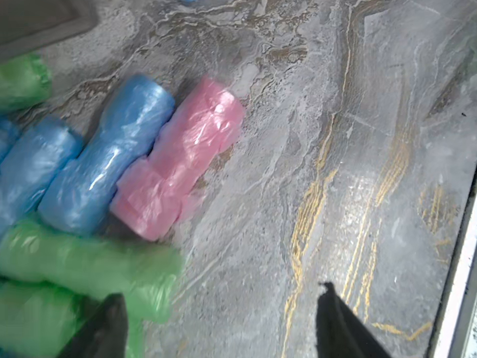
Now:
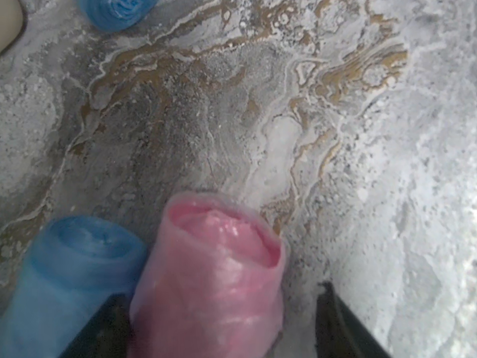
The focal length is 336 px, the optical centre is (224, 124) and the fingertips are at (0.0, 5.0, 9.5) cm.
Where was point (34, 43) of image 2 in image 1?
out of view
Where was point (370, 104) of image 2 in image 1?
[288, 68]
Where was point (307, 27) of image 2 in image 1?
[270, 29]
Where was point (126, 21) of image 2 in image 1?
out of view
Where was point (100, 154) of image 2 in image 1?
[155, 57]
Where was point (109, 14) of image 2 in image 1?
out of view
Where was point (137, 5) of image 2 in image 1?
out of view
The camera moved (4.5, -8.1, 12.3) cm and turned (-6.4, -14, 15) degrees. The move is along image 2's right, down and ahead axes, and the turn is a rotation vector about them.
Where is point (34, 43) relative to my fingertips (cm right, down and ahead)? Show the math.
Same point in image 1: out of view, so can't triangulate
Depth by eye ≈ 14.7 cm
Right of the camera ≈ -8.3 cm
Down from the camera ≈ -3.3 cm
From the fingertips = (right, down, depth) − fingertips = (-8.3, -3.3, 14.7) − (0.0, 5.0, 9.5) = (-8.3, -8.3, 5.2) cm
Would the fingertips close on that exact spot? no
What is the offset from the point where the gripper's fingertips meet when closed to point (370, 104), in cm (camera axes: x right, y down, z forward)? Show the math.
Same point in image 1: (288, 68)
Lens distortion: small
Corrected for the turn = (288, 68) rotated by (6.4, 14, -15) degrees = (357, -5)
Disparity in y = -5 − 104 = -109 px
Pixels from centre = -5 − 124 = -129 px
Depth = (focal length × move down − pixels from centre × move ahead) ÷ disparity = (336 × (-8.1) − (-129) × 12.3) ÷ (-109) = (-2721.6 − (-1586.7)) ÷ (-109) = -1134.9 ÷ (-109) = 10.4 cm
Right of the camera = (x − centre x) × depth ÷ focal length = (370 − 224) × 10.4 ÷ 336 = 4.5 cm
Down from the camera = (y − centre y) × depth ÷ focal length = (104 − 124) × 10.4 ÷ 336 = -0.6 cm
From the fingertips = (right, down, depth) − fingertips = (4.5, -0.6, 10.4) − (0.0, 5.0, 9.5) = (4.5, -5.6, 0.9) cm
Would the fingertips close on that exact spot? no
